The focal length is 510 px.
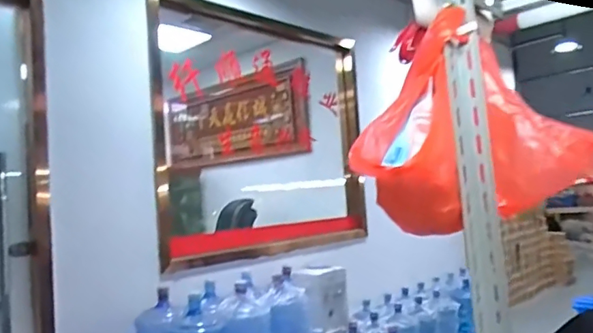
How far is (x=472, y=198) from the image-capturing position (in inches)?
25.76

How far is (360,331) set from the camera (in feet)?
9.188

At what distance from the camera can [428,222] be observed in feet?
2.112

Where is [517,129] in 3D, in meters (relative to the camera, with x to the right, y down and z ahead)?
(0.275, -0.047, 0.635)

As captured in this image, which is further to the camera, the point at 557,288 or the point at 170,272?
the point at 170,272

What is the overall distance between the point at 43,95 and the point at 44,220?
0.549 metres

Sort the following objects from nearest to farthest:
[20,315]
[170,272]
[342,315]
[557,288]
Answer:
1. [557,288]
2. [20,315]
3. [170,272]
4. [342,315]

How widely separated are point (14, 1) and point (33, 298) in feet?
3.991

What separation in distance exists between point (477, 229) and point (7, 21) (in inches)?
101.38

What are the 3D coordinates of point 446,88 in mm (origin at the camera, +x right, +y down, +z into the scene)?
(189, -98, 645)

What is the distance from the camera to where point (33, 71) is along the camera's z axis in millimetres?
2191

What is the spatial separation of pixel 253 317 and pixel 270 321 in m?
0.099

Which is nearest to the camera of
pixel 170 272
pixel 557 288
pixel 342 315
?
pixel 557 288

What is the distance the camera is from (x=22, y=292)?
2071 mm

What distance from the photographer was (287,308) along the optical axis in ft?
7.464

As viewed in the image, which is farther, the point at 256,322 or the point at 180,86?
the point at 180,86

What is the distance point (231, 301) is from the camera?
7.003ft

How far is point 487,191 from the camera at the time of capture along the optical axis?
657 millimetres

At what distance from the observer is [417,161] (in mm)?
597

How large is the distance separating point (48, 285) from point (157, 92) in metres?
0.983

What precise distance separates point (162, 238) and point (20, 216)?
59.9 centimetres

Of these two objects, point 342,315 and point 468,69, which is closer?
point 468,69

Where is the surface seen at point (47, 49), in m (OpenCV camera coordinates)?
(-1.105, -0.520, 2.288)
